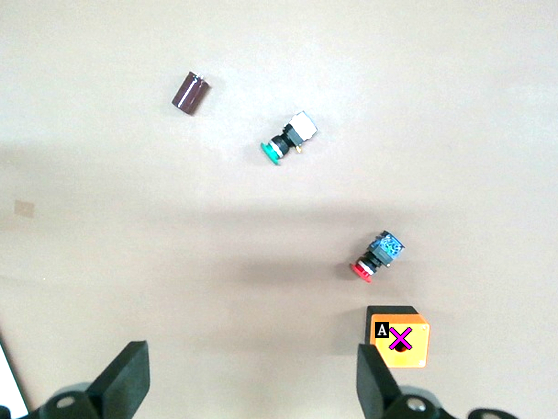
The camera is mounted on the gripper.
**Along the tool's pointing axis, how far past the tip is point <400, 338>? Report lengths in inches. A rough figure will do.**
around 14 inches

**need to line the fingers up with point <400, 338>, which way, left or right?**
right

